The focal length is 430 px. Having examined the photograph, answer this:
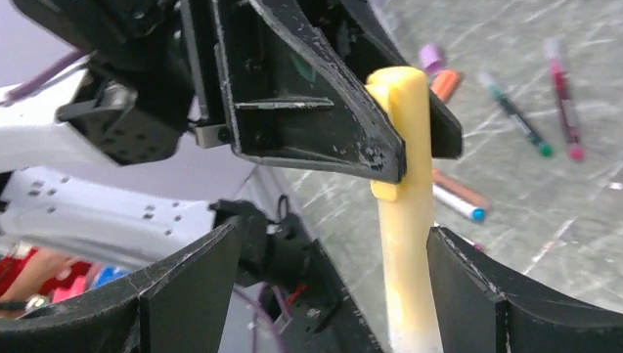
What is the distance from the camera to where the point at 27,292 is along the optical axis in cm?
112.2

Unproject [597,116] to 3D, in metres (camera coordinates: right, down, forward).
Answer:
(0.248, -0.052, 0.346)

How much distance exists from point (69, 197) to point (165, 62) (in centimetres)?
25.5

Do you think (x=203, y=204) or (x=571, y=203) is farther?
(x=203, y=204)

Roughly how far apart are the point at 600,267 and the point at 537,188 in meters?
0.088

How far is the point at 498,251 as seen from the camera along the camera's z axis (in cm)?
36.8

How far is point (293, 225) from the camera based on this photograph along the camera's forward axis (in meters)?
0.619

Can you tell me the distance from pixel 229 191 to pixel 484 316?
775mm

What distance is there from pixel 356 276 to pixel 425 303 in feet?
1.147

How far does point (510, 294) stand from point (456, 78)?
456 millimetres

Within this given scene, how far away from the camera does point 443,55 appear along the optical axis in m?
0.540

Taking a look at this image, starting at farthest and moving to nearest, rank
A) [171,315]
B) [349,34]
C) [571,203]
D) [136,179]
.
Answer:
[136,179] > [571,203] > [349,34] > [171,315]

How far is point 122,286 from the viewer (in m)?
0.094

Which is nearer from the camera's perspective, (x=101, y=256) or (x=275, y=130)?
(x=275, y=130)

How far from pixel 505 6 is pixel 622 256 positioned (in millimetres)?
330

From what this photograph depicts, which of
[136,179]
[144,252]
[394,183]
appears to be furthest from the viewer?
[136,179]

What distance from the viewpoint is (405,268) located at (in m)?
0.153

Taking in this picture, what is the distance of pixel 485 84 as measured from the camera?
455 millimetres

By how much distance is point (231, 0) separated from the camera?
0.547 feet

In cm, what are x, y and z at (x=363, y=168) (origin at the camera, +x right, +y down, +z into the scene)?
(1.8, -0.3, 14.5)

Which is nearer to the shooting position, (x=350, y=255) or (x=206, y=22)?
(x=206, y=22)

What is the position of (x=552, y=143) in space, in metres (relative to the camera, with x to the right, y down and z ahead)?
(0.220, -0.031, 0.369)

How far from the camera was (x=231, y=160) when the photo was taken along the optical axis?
80.3 centimetres
